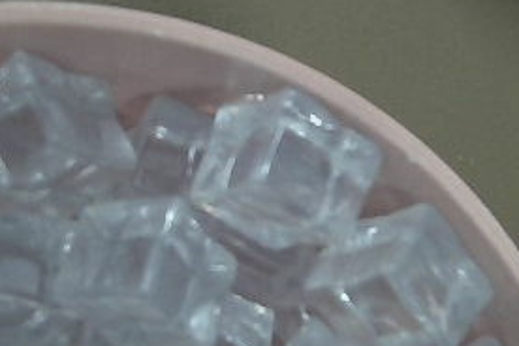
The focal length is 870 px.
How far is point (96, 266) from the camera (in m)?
0.155
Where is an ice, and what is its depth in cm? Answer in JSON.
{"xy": [286, 175], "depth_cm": 14.9}
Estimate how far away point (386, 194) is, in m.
0.153
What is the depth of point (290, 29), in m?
0.246
